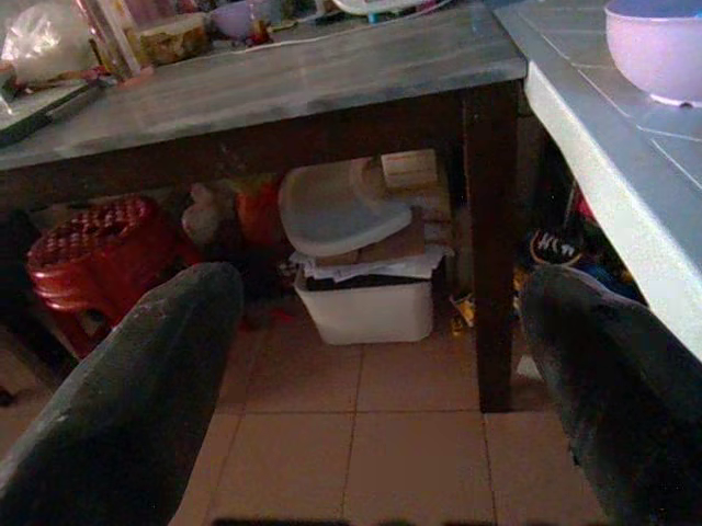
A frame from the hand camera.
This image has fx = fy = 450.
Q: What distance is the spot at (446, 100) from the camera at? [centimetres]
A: 50.0
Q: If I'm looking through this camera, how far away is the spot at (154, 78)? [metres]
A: 0.804
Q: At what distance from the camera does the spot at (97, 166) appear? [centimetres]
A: 60.4
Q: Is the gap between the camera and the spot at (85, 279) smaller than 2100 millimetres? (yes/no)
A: Yes.
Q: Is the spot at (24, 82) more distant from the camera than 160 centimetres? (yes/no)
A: No.
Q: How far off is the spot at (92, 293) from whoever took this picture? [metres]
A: 0.862
